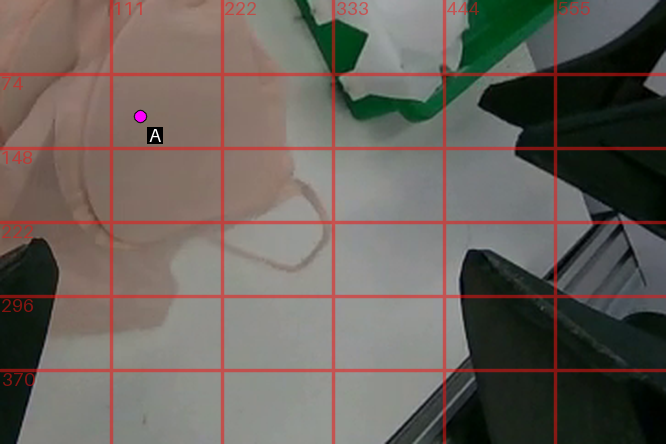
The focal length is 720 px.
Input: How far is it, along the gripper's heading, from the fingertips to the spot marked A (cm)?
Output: approximately 14.5 cm
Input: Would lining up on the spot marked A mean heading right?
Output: nope
